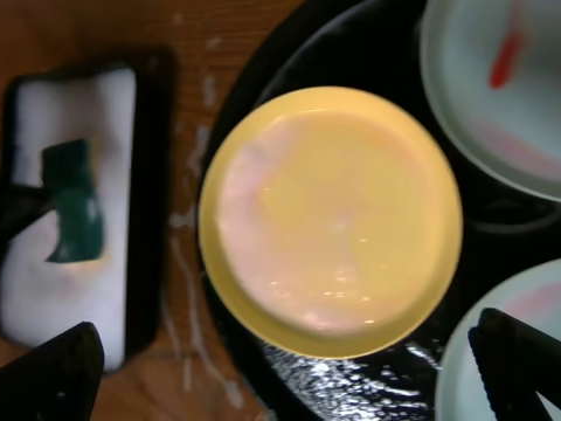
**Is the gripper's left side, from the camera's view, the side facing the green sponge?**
Yes.

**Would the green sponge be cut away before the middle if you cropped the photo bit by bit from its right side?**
No.

